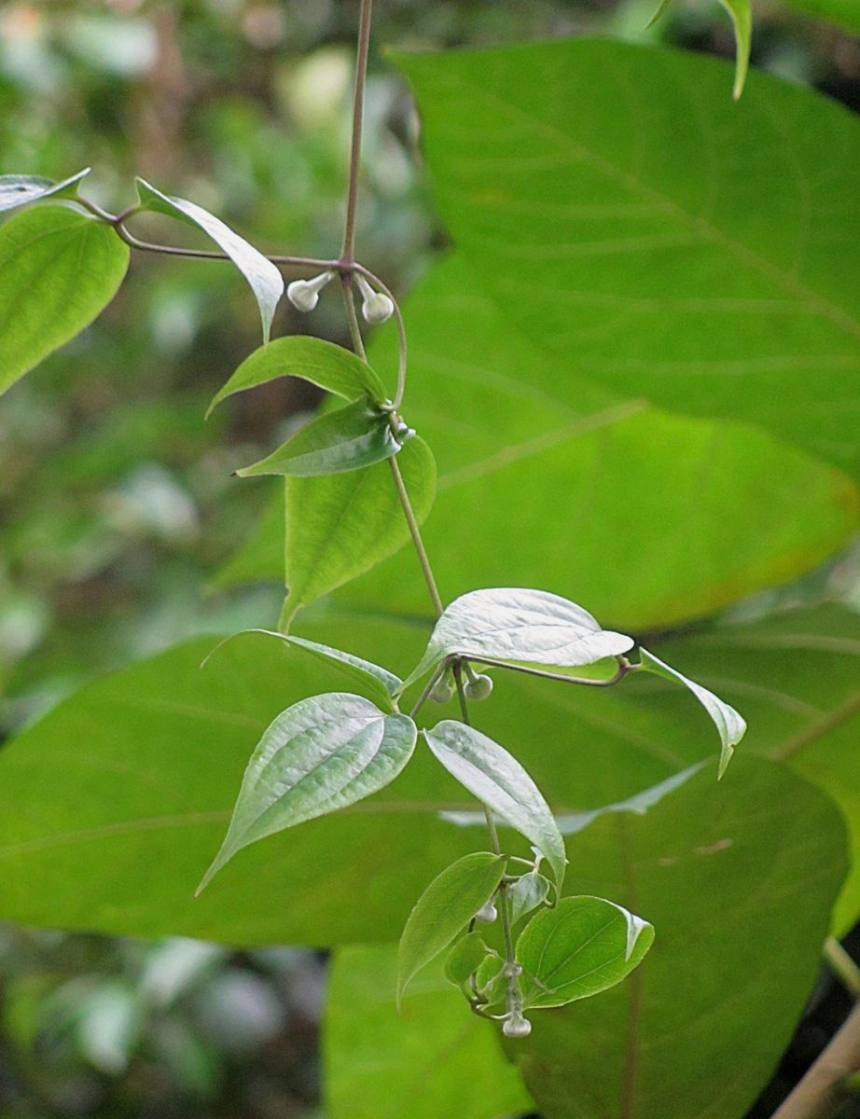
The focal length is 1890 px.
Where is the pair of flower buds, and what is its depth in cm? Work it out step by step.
Position in the image: (316, 285)
Opposite edges: (288, 287), (393, 306)
Size in pixels = √((393 - 288)² + (306 - 287)²) = 107 px
Actual size ≈ 3.1 cm
Distance from the camera = focal length × actual size / size in pixels = 1890 × 3.1 / 107 = 54.8 cm
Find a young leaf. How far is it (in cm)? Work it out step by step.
Position in the image: (519, 630)
Opposite edges: (434, 630), (631, 639)
Size in pixels = √((631 - 434)² + (639 - 630)²) = 197 px
Actual size ≈ 5.2 cm
Distance from the camera = focal length × actual size / size in pixels = 1890 × 5.2 / 197 = 49.9 cm
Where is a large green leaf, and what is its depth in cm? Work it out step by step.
Position in the image: (316, 766)
Opposite edges: (200, 886), (396, 714)
Size in pixels = √((396 - 200)² + (886 - 714)²) = 261 px
Actual size ≈ 6.5 cm
Distance from the camera = focal length × actual size / size in pixels = 1890 × 6.5 / 261 = 47.1 cm
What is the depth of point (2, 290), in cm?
54.9
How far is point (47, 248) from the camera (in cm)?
55.1
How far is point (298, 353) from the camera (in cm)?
53.8
